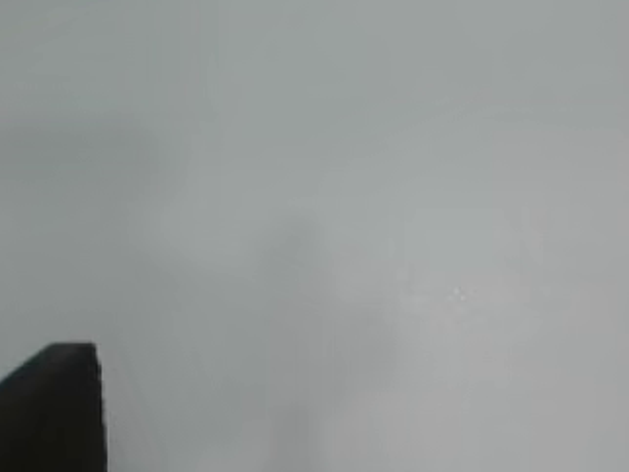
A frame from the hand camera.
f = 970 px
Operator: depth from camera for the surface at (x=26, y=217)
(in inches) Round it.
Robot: 17 inches, roughly.
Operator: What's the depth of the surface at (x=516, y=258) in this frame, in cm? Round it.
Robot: About 40 centimeters from the camera.
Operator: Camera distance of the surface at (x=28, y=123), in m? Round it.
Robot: 0.45 meters from the camera.
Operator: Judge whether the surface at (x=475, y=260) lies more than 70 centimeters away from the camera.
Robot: no
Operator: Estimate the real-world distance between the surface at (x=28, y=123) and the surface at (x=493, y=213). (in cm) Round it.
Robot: Just about 21 centimeters.
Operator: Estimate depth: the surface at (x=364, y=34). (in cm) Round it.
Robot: About 46 centimeters.
